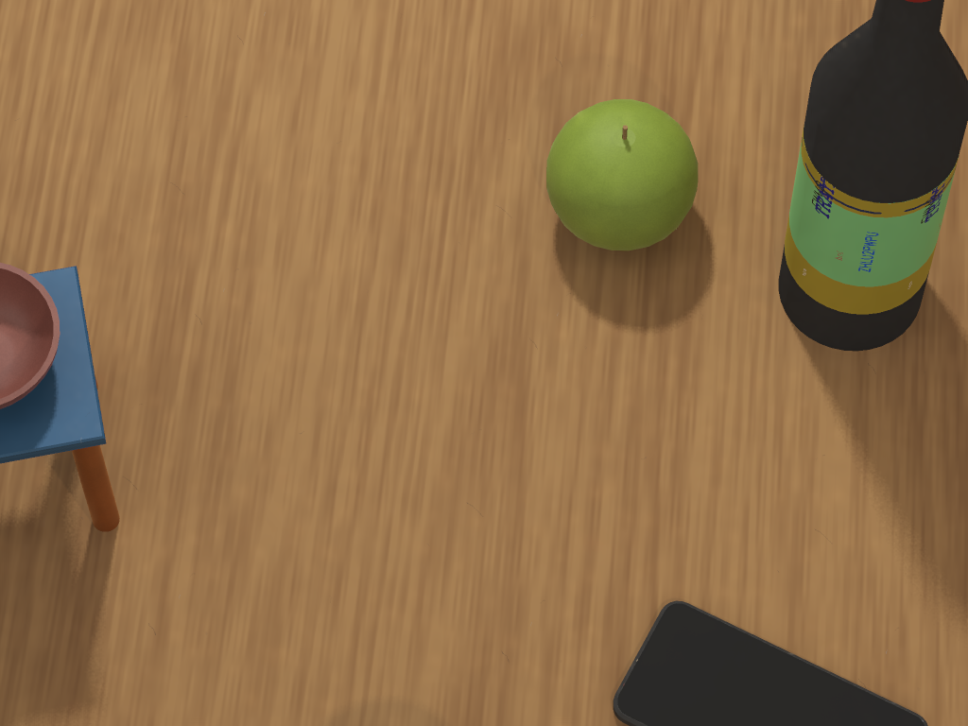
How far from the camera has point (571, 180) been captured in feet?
5.017

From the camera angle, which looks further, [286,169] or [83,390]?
[286,169]

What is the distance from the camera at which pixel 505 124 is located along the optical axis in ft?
5.304

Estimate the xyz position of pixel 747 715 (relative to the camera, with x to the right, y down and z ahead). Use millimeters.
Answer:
(128, 172, 1447)

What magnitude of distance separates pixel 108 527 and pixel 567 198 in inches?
11.39

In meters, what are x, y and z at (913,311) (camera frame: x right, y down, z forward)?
(0.223, -0.027, 1.542)

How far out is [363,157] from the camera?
160.7 cm

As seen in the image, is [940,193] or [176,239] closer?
[940,193]

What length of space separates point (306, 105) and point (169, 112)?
0.246 ft

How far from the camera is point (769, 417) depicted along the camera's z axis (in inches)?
60.32

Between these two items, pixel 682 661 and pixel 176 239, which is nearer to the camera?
pixel 682 661

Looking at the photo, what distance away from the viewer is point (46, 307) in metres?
1.416

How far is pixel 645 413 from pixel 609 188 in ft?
0.387

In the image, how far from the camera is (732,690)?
1453 mm

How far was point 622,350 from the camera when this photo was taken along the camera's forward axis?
1551 mm

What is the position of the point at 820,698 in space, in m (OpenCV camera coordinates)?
(0.164, 0.164, 1.451)

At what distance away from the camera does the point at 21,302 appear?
4.690 feet

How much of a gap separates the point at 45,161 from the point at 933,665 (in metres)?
0.546

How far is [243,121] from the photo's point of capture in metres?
1.619

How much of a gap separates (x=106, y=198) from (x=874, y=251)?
0.420 m

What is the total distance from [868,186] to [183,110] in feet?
1.351
